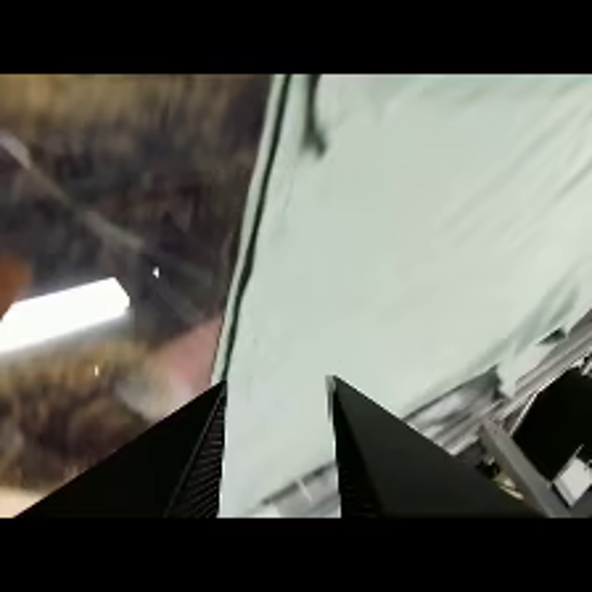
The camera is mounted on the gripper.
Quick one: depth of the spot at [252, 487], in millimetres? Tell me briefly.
About 411 mm from the camera.
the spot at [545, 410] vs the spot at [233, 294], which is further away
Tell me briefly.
The spot at [545, 410].
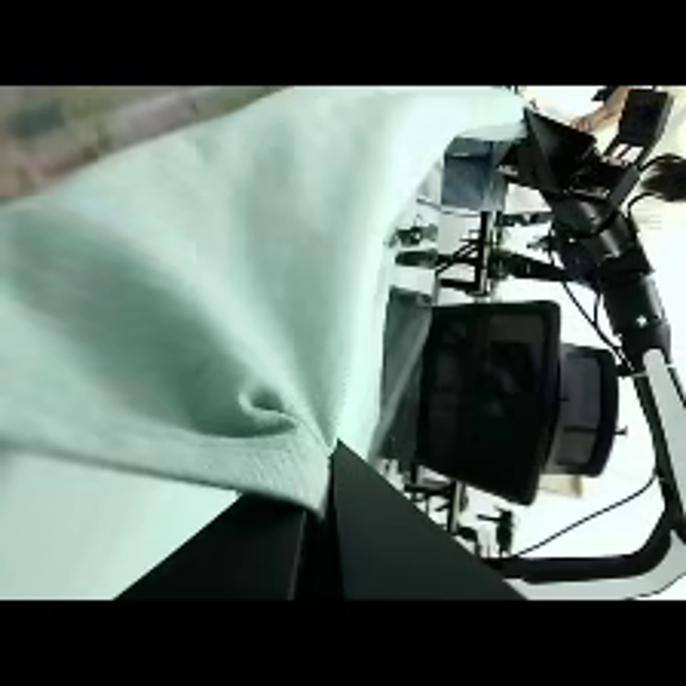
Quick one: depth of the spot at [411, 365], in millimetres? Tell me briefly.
About 1099 mm from the camera.
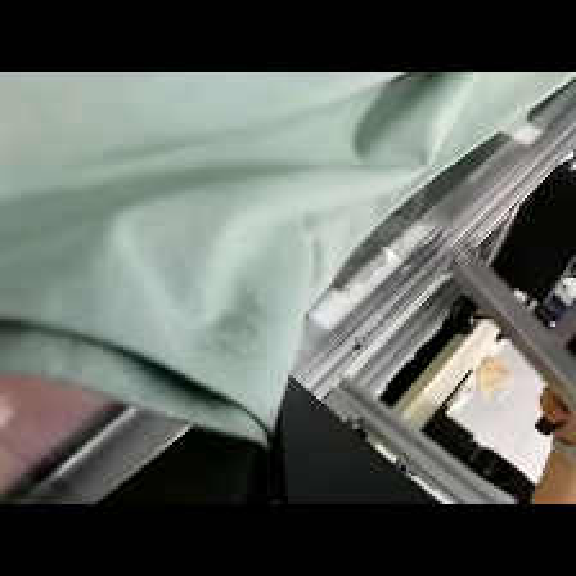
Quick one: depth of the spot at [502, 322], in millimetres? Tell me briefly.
About 514 mm from the camera.
